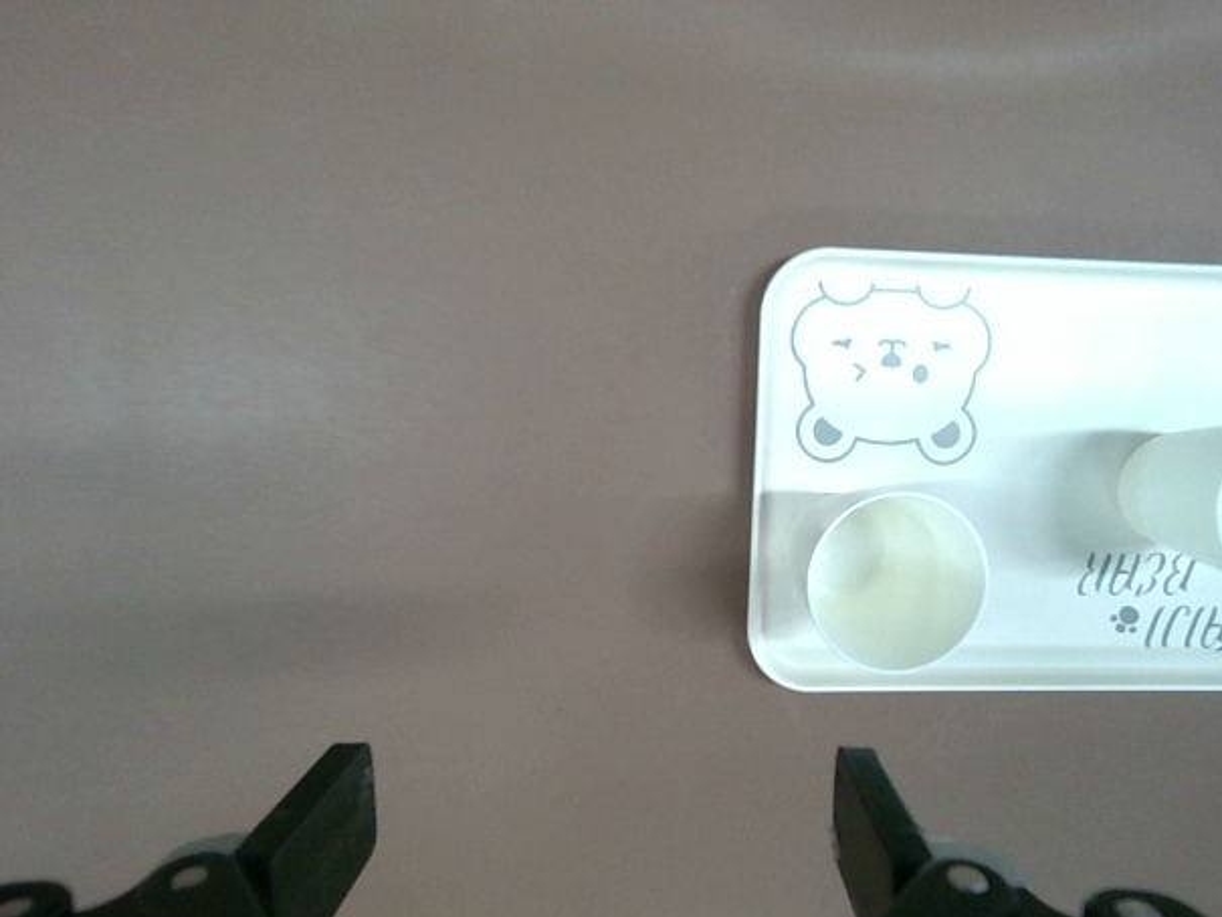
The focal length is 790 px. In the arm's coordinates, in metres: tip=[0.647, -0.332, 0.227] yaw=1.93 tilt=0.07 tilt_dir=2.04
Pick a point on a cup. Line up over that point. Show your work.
Cup: pixel (899, 564)
Going straight down, the gripper lands at: (602, 579)
Error right in the picture ≈ 0.152 m
Error up in the picture ≈ 0.005 m
Picture right, in the arm's axes = (cos(yaw), sin(yaw)) = (cos(1.93), sin(1.93)) = (-0.352, 0.936)
Picture up, in the arm's axes = (-sin(yaw), cos(yaw)) = (-0.936, -0.352)
Move = error right · picture right + error up · picture up = 0.152 · (-0.352, 0.936) + 0.005 · (-0.936, -0.352) = (-0.058, 0.141) m
Target = tip + move = (0.647, -0.332) + (-0.058, 0.141) = (0.589, -0.191) m
Distance to move = √((-0.058)² + 0.141²) = 0.152 m
Lined up to begin with (within 0.02 m)? 0.152 ≥ 0.02, so no
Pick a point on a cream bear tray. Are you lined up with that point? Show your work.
Cream bear tray: pixel (994, 384)
Going straight down, the gripper lands at: (602, 579)
Error right in the picture ≈ 0.204 m
Error up in the picture ≈ 0.096 m
Picture right, in the arm's axes = (cos(yaw), sin(yaw)) = (cos(1.93), sin(1.93)) = (-0.352, 0.936)
Picture up, in the arm's axes = (-sin(yaw), cos(yaw)) = (-0.936, -0.352)
Move = error right · picture right + error up · picture up = 0.204 · (-0.352, 0.936) + 0.096 · (-0.936, -0.352) = (-0.162, 0.157) m
Target = tip + move = (0.647, -0.332) + (-0.162, 0.157) = (0.485, -0.175) m
Distance to move = √((-0.162)² + 0.157²) = 0.226 m
Lined up (within 0.02 m)? 0.226 ≥ 0.02, so no
